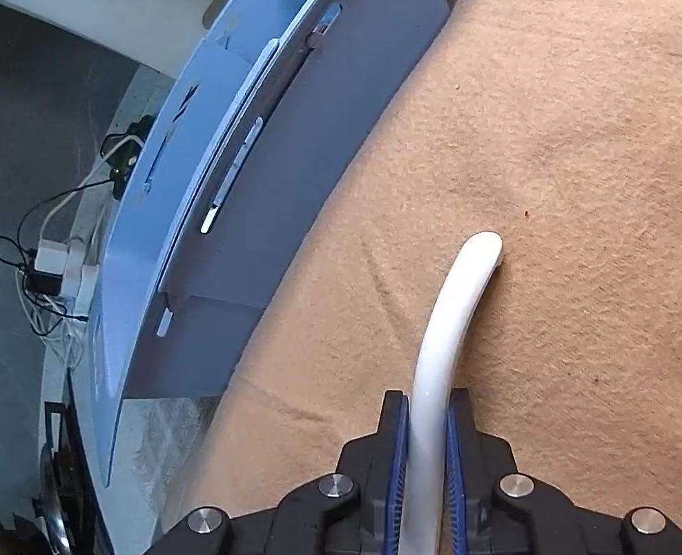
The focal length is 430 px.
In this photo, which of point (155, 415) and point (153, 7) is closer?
point (155, 415)

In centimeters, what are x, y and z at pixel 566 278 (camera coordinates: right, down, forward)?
(6.0, 0.0, 10.2)

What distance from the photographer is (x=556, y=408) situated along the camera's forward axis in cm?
9.7

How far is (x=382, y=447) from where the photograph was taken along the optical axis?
0.092 metres

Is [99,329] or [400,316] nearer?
[400,316]

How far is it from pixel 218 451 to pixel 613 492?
18.0 centimetres

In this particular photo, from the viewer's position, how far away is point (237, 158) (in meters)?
0.158

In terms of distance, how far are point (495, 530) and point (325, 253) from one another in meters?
0.124

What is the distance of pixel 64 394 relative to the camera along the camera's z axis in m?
0.695

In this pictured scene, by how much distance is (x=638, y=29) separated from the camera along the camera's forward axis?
0.094 meters

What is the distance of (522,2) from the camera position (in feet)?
0.417

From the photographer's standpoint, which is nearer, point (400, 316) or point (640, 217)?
point (640, 217)

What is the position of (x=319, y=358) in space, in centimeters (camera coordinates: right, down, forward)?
(-0.8, 3.0, 16.0)

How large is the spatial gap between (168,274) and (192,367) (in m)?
0.062

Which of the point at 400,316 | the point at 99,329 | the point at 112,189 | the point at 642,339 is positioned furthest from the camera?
the point at 112,189

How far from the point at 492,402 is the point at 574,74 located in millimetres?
105

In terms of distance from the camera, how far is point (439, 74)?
0.149 meters

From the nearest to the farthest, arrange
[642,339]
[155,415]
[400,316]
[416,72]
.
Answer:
[642,339], [400,316], [416,72], [155,415]

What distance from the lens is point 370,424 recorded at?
0.139m

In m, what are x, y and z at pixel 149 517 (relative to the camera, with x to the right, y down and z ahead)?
(-0.201, 0.227, 0.343)

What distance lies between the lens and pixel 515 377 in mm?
107

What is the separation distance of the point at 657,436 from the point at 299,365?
0.423 feet

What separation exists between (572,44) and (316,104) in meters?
0.100
